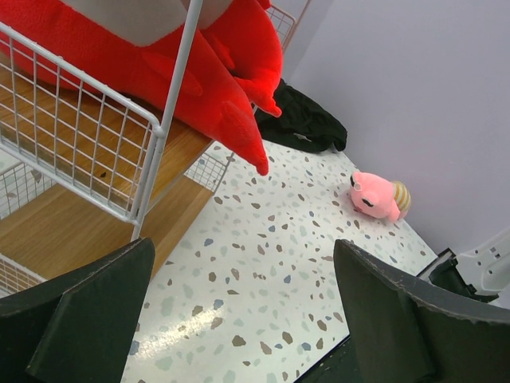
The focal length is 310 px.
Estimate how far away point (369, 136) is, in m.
0.916
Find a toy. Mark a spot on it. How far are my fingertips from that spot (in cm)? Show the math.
Where the fingertips would meet: at (242, 245), depth ≈ 14.8 cm
Toy: at (378, 197), depth ≈ 69.3 cm
Ahead = object depth - fingertip depth = 69.3 - 14.8 = 54.5 cm
Right of the fingertips ≈ 27.2 cm
Down from the fingertips ≈ -1.7 cm
Total distance = √(ahead² + right² + down²) = √(54.5² + 27.2² + (-1.7)²) = 60.9 cm
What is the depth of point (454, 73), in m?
0.731
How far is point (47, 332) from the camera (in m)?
0.073
